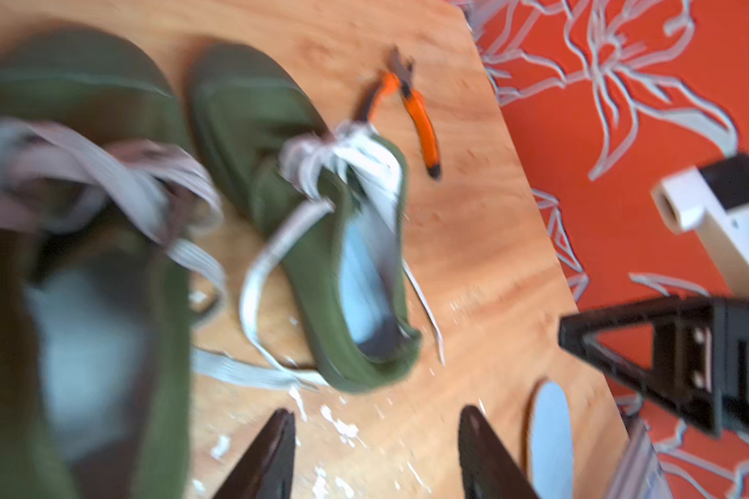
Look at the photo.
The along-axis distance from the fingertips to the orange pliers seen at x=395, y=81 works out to 15 inches.
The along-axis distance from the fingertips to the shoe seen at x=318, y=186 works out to 6 inches.
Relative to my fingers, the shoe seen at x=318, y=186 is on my left.
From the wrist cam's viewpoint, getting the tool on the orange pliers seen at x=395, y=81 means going up.
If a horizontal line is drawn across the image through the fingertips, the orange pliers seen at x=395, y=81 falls above it.
